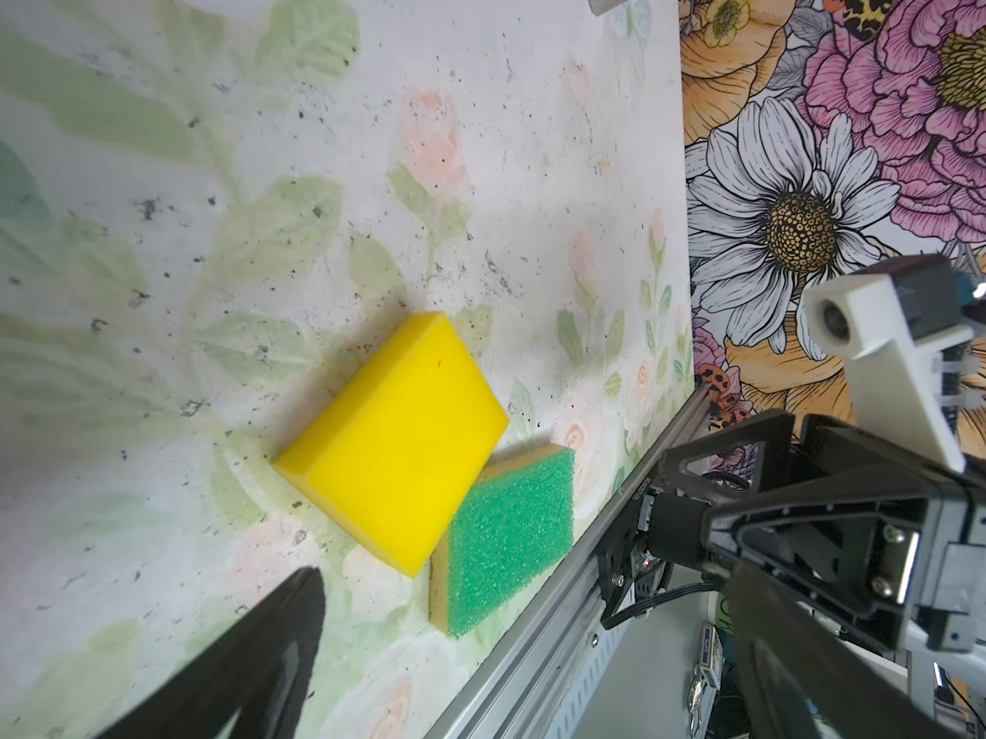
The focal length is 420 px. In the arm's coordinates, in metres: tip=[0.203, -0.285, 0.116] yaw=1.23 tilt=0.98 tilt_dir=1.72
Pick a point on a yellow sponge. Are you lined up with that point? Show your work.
Yellow sponge: at (389, 457)
Going straight down, the gripper lands at: (336, 499)
Error right in the image: about 0.021 m
Error up in the image: about 0.009 m
Image right, in the arm's axes = (cos(yaw), sin(yaw)) = (cos(1.23), sin(1.23)) = (0.334, 0.942)
Image up, in the arm's axes = (-sin(yaw), cos(yaw)) = (-0.942, 0.334)
Move = error right * image right + error up * image up = 0.021 * (0.334, 0.942) + 0.009 * (-0.942, 0.334) = (-0.001, 0.023) m
Target = tip + move = (0.203, -0.285) + (-0.001, 0.023) = (0.202, -0.262) m
Distance to move = sqrt((-0.001)^2 + 0.023^2) = 0.023 m
Lined up (within 0.02 m)? 0.023 >= 0.02, so no
